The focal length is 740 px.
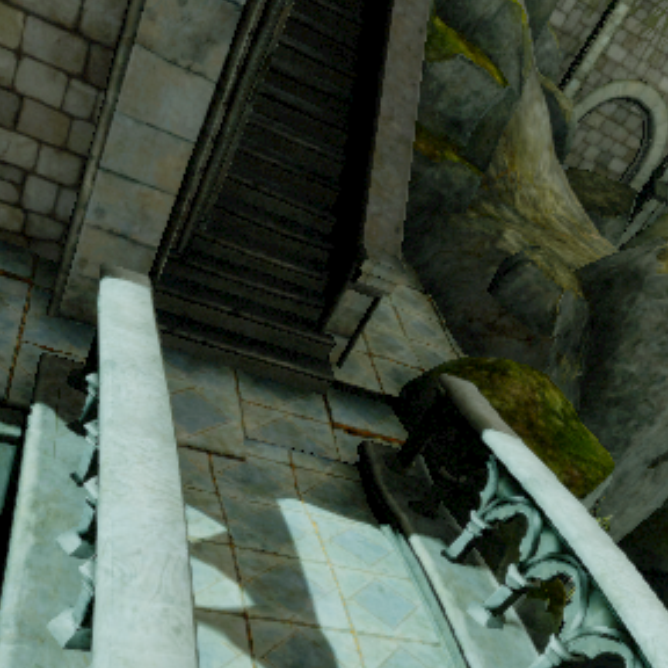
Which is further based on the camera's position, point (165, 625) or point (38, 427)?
point (38, 427)

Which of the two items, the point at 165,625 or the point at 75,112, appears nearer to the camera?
the point at 165,625

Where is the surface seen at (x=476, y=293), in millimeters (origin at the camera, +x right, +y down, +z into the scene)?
(2149, -504, 11753)

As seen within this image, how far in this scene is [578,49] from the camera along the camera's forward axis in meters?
24.1

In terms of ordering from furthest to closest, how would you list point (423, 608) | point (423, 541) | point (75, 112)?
point (75, 112) → point (423, 541) → point (423, 608)

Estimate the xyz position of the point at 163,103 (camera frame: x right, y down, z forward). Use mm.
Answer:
(-1399, -1789, 6454)

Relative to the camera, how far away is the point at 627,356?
11.0 meters

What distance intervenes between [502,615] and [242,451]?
9.04 ft

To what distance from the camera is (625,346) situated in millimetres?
10998

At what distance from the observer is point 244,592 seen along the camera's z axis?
4.99 metres

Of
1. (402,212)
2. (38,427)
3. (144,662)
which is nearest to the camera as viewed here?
(144,662)

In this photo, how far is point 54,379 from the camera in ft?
19.8

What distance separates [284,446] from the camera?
723cm

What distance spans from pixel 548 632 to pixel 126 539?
8.74 metres

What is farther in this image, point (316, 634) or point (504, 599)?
point (504, 599)

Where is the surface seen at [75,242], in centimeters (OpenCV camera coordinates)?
(-234, -76, 689)

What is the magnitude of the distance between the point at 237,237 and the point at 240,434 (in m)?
2.41

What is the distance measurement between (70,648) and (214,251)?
17.2 ft

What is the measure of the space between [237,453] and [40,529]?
2.63m

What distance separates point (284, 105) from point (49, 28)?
2.88 m

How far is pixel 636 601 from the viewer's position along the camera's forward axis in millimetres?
4287

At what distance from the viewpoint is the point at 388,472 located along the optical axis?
7.17 m

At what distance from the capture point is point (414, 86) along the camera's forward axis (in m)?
9.11
